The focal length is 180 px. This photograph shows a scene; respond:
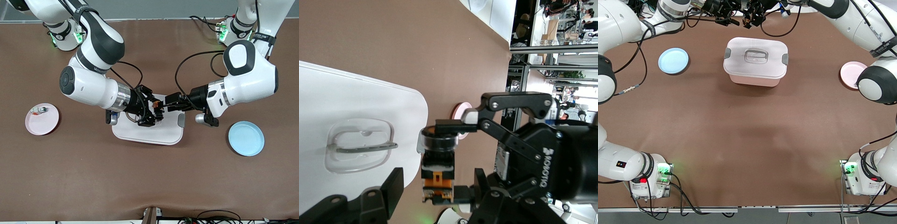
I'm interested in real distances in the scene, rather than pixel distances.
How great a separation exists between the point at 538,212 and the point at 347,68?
0.46 meters

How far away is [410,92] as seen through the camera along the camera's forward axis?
0.39 meters

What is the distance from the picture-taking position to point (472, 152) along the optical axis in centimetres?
106.2

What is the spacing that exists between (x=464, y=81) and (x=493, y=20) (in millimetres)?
445

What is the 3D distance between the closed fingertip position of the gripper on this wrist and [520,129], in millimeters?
94

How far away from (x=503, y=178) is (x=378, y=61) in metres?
0.45

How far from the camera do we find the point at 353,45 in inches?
16.71

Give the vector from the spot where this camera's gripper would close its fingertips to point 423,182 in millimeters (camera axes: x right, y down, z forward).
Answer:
(-14, 2, 5)

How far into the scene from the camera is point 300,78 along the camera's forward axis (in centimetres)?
23.1

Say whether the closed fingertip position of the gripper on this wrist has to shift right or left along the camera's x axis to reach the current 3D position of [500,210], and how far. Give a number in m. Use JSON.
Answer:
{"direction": "right", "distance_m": 0.039}

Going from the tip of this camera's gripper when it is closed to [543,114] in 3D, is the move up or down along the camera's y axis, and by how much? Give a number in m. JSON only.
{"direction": "up", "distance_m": 0.062}

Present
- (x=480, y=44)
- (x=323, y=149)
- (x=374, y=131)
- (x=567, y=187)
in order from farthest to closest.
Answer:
(x=480, y=44), (x=374, y=131), (x=323, y=149), (x=567, y=187)

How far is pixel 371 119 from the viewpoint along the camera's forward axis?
0.33 m

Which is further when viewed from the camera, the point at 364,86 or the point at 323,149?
the point at 364,86

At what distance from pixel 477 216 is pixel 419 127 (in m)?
0.36

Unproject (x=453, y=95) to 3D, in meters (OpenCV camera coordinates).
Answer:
(0.015, -0.084, 0.805)

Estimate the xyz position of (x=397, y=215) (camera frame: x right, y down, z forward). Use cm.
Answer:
(-18.5, 36.1, 63.8)

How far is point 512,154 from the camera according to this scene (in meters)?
0.17

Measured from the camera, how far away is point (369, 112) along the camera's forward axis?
0.32 metres

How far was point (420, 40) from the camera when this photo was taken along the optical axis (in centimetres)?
59.4

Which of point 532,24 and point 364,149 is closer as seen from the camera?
point 364,149

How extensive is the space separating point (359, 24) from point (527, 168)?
47.0 cm

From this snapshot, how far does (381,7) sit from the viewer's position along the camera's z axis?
1.532ft

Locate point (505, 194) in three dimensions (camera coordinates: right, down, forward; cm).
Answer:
(4.5, 6.5, 14.5)

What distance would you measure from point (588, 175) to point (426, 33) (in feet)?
1.97

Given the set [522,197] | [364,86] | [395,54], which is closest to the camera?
[522,197]
